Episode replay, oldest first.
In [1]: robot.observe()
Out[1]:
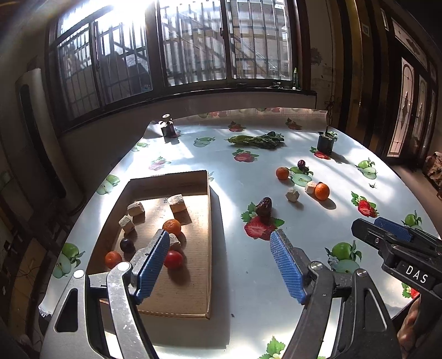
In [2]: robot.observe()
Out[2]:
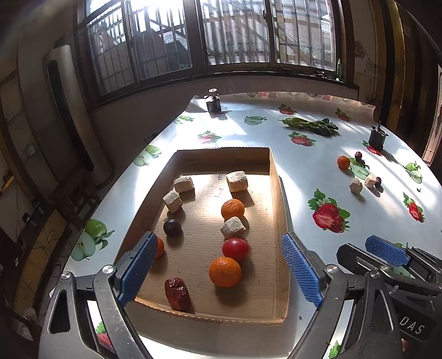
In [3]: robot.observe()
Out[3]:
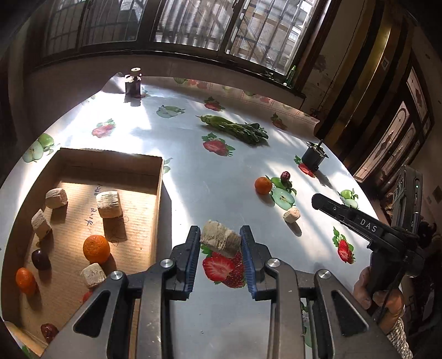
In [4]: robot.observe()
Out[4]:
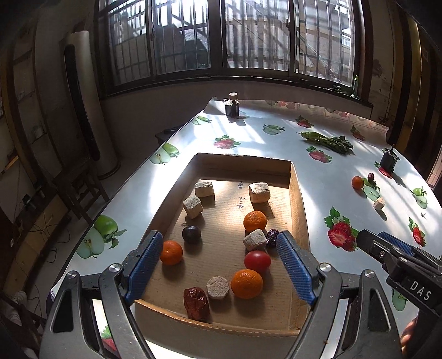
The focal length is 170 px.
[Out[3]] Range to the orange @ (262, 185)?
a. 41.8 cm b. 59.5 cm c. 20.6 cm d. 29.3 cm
d
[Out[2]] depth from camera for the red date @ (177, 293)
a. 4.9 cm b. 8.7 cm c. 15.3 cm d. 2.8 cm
c
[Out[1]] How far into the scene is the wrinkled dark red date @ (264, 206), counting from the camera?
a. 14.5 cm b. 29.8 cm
b
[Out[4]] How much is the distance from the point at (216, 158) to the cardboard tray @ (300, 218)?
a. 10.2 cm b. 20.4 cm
b
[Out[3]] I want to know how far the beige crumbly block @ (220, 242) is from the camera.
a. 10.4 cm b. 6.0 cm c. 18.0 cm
a
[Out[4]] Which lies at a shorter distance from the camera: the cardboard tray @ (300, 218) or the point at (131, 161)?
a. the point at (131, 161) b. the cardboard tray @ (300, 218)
b
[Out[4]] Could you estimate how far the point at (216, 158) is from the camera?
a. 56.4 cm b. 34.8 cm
b
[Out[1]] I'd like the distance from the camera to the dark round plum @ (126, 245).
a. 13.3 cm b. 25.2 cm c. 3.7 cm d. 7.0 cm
b
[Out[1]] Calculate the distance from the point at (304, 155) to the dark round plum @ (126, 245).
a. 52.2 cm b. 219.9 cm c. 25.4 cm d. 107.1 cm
a
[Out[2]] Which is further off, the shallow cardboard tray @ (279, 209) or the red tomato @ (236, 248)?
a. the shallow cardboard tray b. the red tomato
a
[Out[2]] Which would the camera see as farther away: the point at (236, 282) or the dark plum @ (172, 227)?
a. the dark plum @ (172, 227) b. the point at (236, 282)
a
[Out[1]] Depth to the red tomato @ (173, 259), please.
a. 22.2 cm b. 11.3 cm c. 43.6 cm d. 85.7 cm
a
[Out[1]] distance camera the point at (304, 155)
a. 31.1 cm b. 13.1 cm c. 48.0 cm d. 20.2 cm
c
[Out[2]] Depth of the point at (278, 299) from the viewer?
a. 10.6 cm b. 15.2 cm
b
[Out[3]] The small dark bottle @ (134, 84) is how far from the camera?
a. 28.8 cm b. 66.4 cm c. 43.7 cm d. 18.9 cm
c
